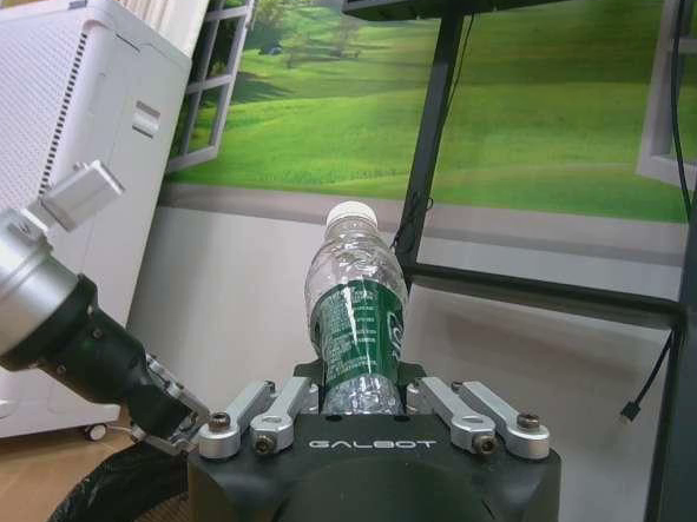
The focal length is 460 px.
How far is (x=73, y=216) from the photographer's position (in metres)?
0.269

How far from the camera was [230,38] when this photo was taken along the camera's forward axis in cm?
157.4

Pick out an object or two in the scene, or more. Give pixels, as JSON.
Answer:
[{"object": "clear plastic bottle", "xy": [357, 306]}]

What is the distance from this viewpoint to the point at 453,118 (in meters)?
1.151

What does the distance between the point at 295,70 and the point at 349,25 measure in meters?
0.205

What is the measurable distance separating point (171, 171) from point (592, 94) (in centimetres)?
127.2

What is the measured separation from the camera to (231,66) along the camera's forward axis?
5.071 ft

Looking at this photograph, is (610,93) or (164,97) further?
(164,97)

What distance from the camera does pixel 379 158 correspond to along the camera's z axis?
1.228 m

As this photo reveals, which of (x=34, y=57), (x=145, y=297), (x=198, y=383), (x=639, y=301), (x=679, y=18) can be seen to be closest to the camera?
(x=639, y=301)

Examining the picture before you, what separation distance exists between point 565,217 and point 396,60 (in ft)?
2.021

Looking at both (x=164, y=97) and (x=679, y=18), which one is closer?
(x=679, y=18)

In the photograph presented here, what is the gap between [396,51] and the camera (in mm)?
1264

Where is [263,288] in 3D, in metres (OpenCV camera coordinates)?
(-0.245, 0.079, 1.325)

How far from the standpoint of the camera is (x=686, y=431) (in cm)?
61.7

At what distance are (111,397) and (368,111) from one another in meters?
1.116

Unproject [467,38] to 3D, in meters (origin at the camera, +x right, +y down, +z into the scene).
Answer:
(0.297, -0.558, 1.168)

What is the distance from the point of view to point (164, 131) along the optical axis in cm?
120.8
